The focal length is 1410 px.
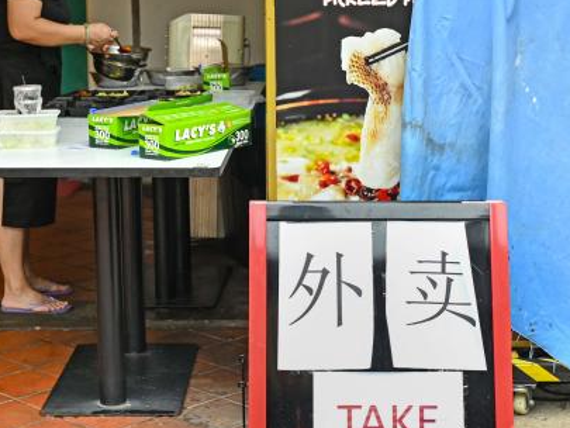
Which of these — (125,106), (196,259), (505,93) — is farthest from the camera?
(196,259)

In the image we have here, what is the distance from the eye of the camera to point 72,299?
645 centimetres

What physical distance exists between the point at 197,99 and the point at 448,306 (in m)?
1.98

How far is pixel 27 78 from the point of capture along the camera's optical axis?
19.9 ft

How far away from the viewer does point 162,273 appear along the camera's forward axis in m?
6.36

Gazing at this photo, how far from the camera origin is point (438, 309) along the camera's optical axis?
3703 mm

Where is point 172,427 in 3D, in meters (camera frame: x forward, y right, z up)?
(4.80, -0.38, -0.72)

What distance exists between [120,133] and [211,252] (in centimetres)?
256

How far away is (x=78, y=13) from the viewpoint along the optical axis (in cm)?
975

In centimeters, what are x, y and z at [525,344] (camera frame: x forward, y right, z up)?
(515, 88, -48)

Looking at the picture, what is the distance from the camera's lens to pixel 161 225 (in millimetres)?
6372

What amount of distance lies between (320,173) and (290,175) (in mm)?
103

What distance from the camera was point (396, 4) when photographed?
15.6ft

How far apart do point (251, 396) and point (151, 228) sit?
440cm

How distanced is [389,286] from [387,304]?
0.16 feet

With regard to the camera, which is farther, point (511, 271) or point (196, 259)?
point (196, 259)

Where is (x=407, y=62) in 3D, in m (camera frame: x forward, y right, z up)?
(4.77, 0.41, 0.51)

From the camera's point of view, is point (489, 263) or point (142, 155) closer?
point (489, 263)

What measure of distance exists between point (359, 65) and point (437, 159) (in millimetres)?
415

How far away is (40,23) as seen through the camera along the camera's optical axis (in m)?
5.87

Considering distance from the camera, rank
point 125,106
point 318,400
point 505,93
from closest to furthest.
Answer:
1. point 318,400
2. point 505,93
3. point 125,106

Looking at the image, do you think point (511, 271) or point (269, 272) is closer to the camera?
point (269, 272)

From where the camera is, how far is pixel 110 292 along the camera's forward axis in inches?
190
